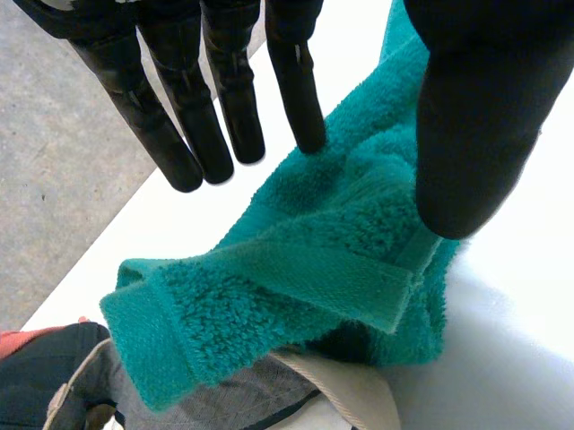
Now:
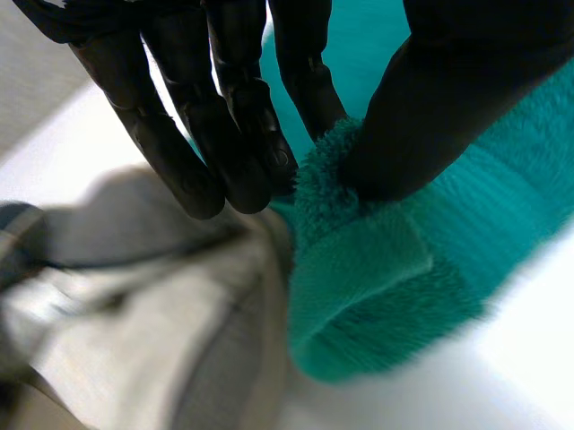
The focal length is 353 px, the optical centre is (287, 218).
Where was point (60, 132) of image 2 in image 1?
[123, 228]
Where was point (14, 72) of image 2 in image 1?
[82, 179]
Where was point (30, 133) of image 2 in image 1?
[98, 231]
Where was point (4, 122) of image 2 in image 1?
[75, 225]
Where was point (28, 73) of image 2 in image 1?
[93, 177]
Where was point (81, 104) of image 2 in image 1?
[140, 198]
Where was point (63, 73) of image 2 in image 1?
[123, 171]
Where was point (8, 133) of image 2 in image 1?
[79, 235]
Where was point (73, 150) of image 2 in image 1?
[135, 246]
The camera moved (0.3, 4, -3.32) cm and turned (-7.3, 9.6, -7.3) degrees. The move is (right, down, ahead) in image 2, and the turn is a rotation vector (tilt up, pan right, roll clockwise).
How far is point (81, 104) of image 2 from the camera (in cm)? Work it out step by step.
Match in image 1: (140, 198)
Lens distortion: small
Without the rotation = (140, 198) rotated by (7.3, -9.6, 7.3) degrees = (68, 124)
Disparity in y = 124 − 104 = 20 px
Pixels from centre = 124 − 218 = -94 px
Depth = (focal length × move down − pixels from centre × move ahead) / disparity = (353 × 4 − (-94) × (-3.32)) / 20 = (1412 − 312.08) / 20 = 1099.92 / 20 = 55.0 cm
